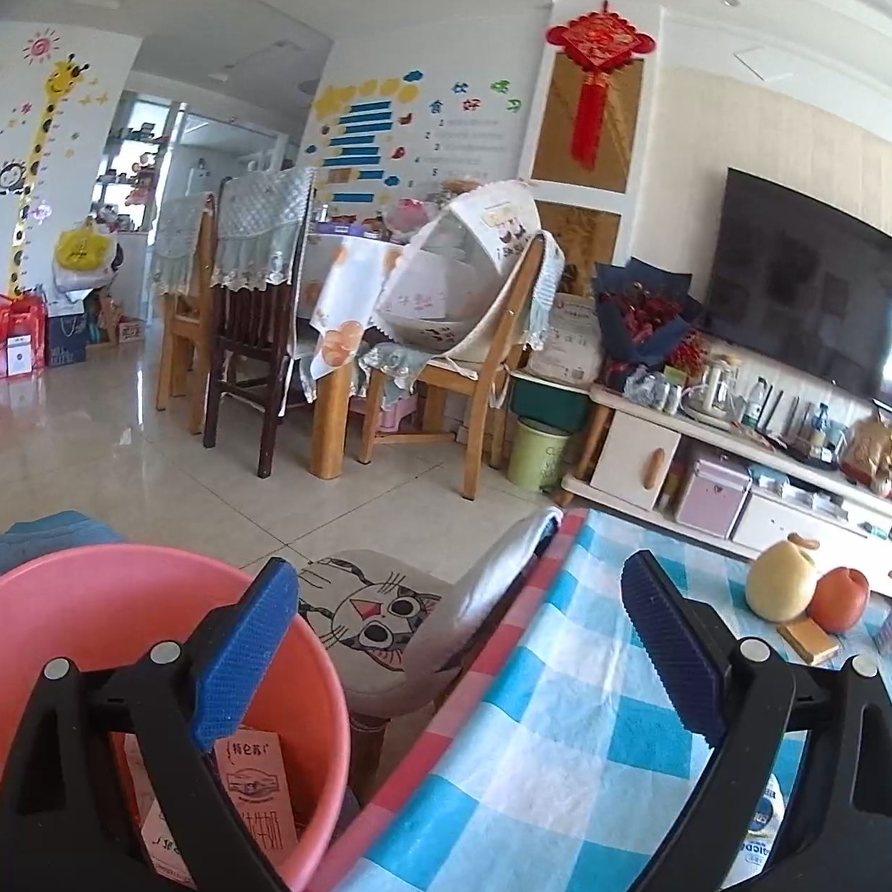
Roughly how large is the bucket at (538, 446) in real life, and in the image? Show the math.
Real size ≈ 25.7 cm
Opposite edges: (528, 489), (545, 424)
Size in the image = √((545 - 528)² + (489 - 424)²) = 67 px
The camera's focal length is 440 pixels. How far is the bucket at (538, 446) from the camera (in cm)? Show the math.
Depth = focal length · real size / size in the image = 440 · 25.7 / 67 = 168.8 cm
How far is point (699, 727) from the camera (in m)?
0.06
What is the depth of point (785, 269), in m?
1.21
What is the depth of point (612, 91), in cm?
134.1
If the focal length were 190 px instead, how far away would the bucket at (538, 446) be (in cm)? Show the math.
Depth = focal length · real size / size in the image = 190 · 25.7 / 67 = 72.9 cm
